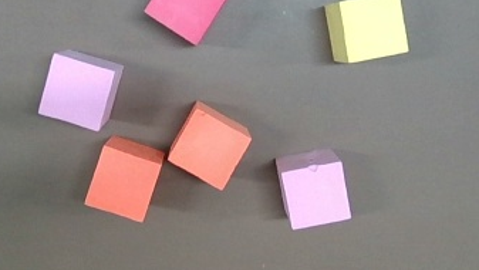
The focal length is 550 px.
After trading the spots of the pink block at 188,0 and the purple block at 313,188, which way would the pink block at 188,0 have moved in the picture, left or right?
right
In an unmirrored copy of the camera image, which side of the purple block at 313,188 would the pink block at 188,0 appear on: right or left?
left
